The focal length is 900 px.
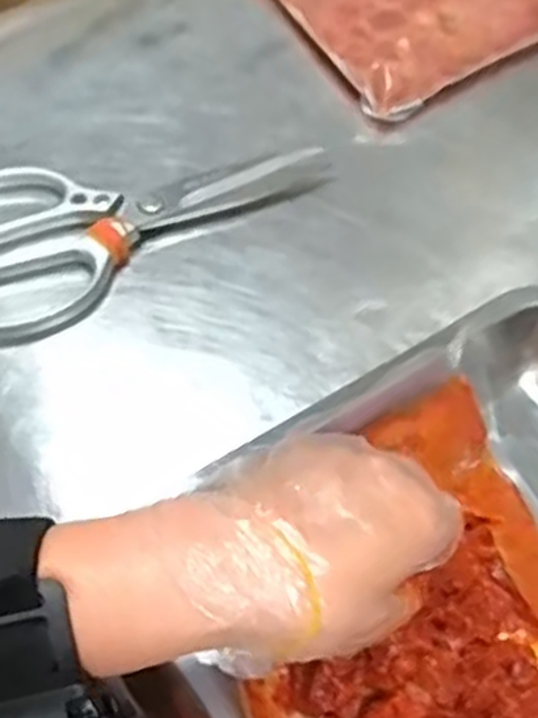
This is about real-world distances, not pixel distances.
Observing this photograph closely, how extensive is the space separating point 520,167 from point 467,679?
31.1cm

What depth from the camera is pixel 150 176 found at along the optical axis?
534 mm

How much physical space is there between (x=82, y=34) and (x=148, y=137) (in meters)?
0.10

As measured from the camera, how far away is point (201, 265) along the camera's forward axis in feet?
1.66

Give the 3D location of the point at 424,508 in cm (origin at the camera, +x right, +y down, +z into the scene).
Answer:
(5.6, 5.4, 31.8)

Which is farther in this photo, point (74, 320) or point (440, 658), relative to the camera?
point (74, 320)

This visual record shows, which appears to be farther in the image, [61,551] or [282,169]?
[282,169]

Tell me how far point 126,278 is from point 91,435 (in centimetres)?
9.2

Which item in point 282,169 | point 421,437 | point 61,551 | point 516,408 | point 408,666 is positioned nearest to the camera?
point 61,551

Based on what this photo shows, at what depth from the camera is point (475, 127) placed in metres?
0.56

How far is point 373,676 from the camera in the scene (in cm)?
35.8

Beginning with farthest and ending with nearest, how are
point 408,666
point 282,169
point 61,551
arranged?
1. point 282,169
2. point 408,666
3. point 61,551

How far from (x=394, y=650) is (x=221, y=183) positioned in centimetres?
28.2

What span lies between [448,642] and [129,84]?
37.8 centimetres

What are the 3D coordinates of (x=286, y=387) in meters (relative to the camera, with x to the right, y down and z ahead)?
(0.009, 0.016, 0.459)

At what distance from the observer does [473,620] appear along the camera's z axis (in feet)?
1.26

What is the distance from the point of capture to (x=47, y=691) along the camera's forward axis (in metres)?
0.28

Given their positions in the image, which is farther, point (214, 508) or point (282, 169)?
point (282, 169)

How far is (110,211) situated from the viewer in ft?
1.64

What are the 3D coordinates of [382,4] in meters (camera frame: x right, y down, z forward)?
(0.068, -0.207, 0.568)

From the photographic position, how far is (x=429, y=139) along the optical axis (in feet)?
1.82

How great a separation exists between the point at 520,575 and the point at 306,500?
0.14 metres

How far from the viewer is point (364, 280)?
0.49 m
